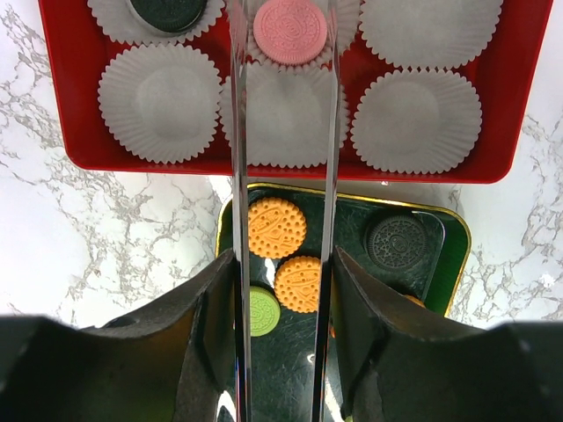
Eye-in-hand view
Estimate the straight-line distance from the gripper tips to the red tray at pixel [61, 105]. (in centimeters) Digits only.
14.0

Distance, please: fingertips to the pink cookie at pixel [290, 30]. (in centimeters) Digits only.
13.8

